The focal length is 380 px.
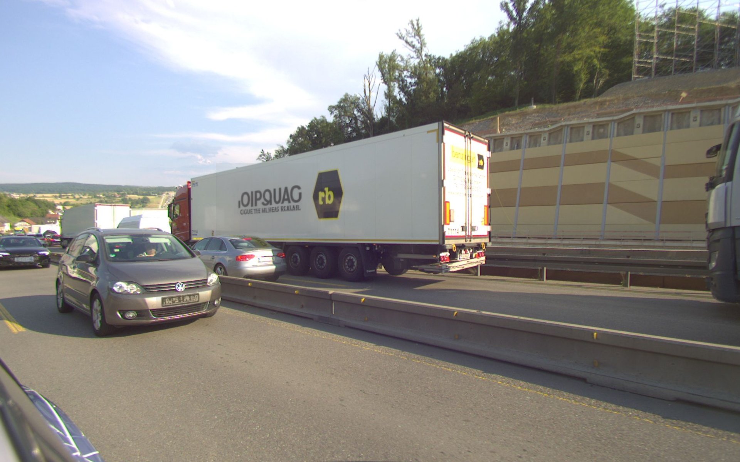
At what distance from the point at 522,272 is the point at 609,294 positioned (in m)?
3.58

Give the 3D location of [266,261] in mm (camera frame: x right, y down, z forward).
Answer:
(-2545, 808, 9981)

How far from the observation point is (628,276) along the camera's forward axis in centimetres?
1012

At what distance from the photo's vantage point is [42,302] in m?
8.46

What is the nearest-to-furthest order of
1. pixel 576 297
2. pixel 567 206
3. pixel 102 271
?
pixel 102 271, pixel 576 297, pixel 567 206

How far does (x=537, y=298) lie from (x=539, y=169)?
46183 mm

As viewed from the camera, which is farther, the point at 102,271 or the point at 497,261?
the point at 497,261

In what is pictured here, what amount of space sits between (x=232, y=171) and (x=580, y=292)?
12.7m

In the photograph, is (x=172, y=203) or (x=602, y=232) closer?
(x=172, y=203)

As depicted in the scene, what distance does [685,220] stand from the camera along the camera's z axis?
129ft

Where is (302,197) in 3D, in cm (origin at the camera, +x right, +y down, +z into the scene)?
(-201, -102, 1248)

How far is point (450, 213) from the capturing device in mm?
9457

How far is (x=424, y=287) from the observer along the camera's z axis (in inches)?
389

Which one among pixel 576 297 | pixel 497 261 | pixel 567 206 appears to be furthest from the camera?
pixel 567 206

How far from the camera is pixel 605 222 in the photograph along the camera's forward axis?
4381 cm

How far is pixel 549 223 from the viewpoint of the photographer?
1870 inches

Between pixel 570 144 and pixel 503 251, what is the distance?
42.8 m

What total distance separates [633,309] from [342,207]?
7.27m

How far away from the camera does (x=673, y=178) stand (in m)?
40.5

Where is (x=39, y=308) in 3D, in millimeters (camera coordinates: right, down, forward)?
(-6581, 1566, 7793)

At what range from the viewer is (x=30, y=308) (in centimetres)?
781

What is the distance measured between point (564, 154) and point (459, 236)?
4507cm

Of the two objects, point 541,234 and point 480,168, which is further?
point 541,234
